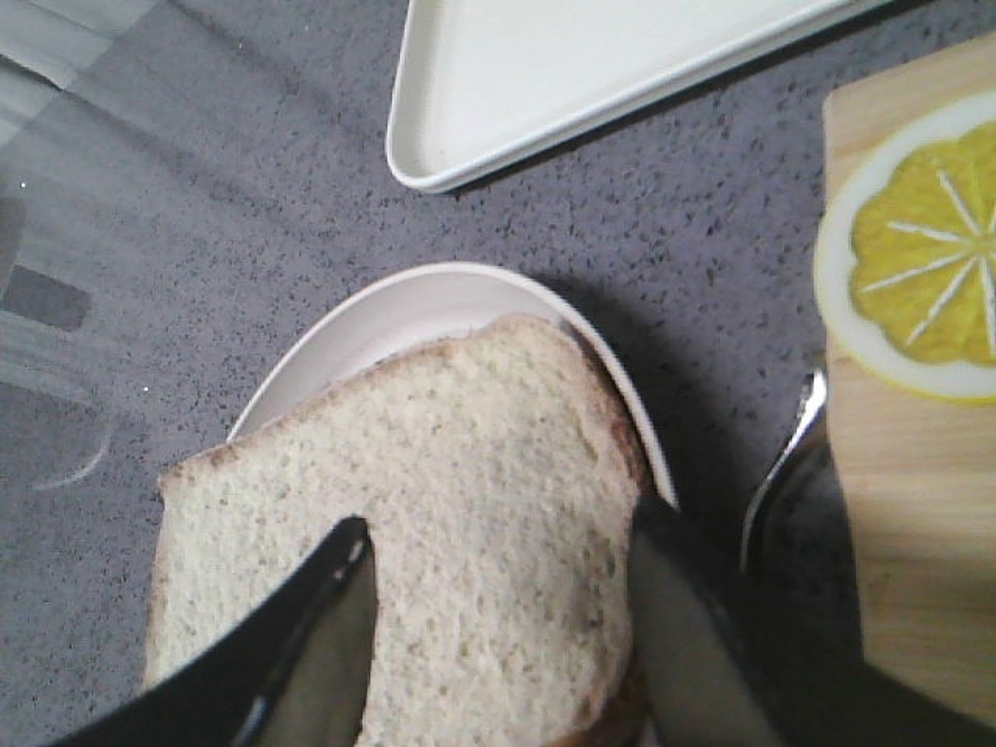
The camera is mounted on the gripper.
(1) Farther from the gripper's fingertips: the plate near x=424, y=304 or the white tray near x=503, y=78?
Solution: white tray
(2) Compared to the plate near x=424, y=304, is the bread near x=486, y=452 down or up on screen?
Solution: down
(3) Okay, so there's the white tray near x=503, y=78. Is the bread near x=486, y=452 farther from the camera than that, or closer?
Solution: closer
